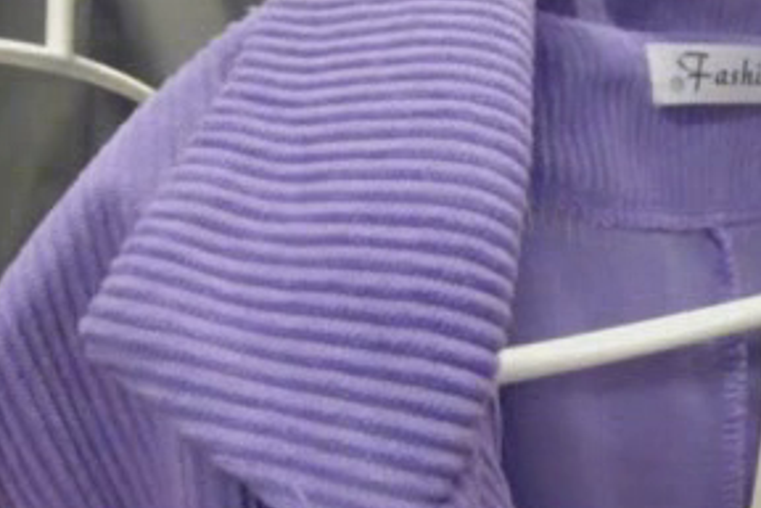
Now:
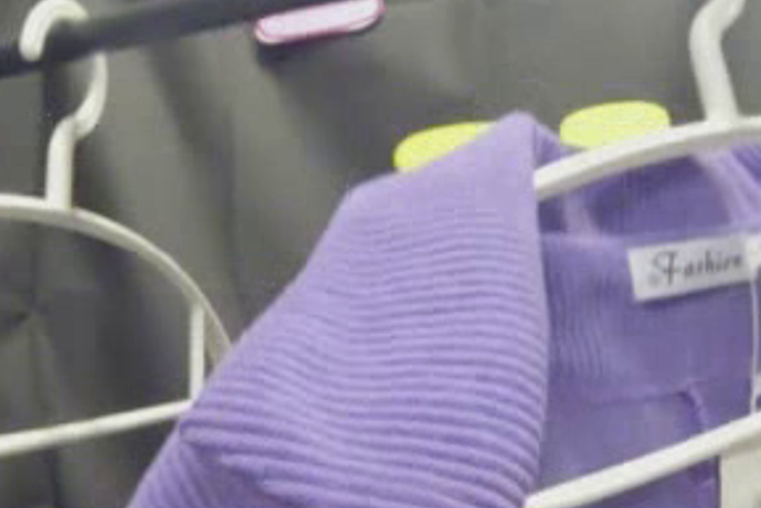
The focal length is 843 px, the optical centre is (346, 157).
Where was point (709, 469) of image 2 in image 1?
[750, 341]
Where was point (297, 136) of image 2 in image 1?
hidden
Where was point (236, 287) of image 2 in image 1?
hidden
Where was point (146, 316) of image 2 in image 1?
hidden
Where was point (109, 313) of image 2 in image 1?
hidden
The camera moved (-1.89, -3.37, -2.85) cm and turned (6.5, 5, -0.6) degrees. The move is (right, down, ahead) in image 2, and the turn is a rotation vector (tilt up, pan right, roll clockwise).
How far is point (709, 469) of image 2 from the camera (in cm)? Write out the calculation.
Match in image 1: (750, 341)
Lens distortion: too large to triangulate
Depth by eye ≈ 21.5 cm
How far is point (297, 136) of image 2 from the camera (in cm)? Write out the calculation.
Match in image 1: hidden, so can't triangulate
Depth by eye ≈ 108.8 cm
